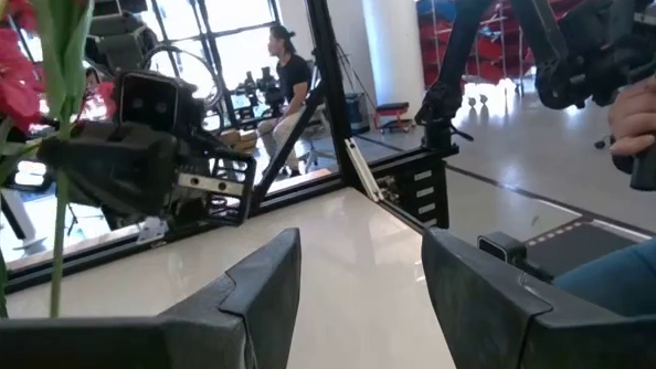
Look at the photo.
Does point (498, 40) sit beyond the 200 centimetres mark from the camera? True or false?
True
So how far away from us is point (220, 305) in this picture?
6.2 centimetres
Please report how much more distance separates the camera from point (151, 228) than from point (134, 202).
50.7 centimetres
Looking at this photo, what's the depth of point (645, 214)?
192.6 centimetres
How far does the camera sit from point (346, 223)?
64.7 centimetres
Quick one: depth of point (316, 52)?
70.6 centimetres
